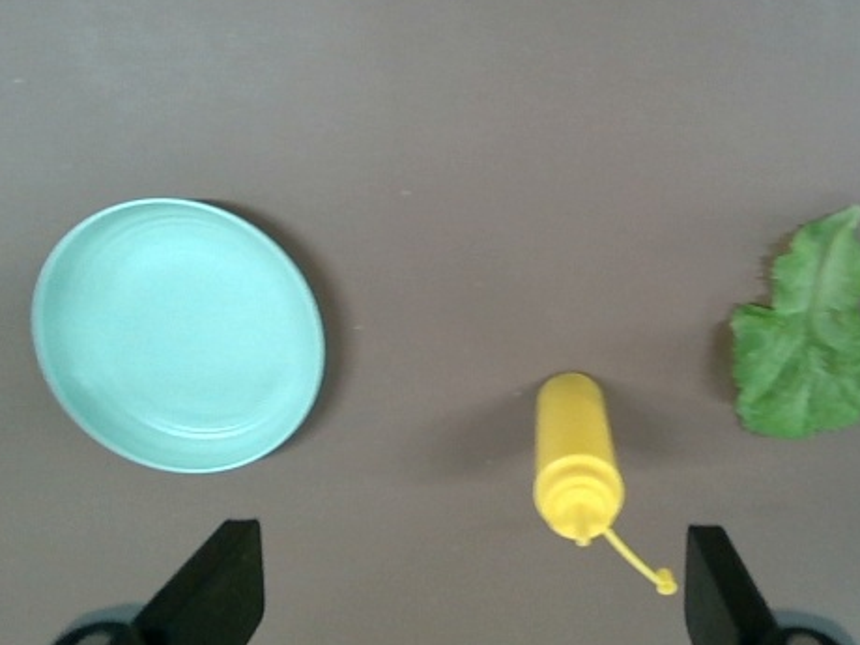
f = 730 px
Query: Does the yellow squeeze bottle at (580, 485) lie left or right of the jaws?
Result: right
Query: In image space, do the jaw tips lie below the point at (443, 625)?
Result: no
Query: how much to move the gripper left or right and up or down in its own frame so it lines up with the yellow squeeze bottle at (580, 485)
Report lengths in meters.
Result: 0.040 m right; 0.073 m down
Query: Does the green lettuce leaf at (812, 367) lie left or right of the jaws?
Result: right
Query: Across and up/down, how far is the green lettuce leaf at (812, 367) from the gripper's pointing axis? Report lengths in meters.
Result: 0.215 m right; 0.043 m down
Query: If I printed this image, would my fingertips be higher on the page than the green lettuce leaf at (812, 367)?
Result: no
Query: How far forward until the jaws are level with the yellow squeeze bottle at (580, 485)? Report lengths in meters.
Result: 0.206 m
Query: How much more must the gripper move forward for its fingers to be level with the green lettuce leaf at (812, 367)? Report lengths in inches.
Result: 13.4 in
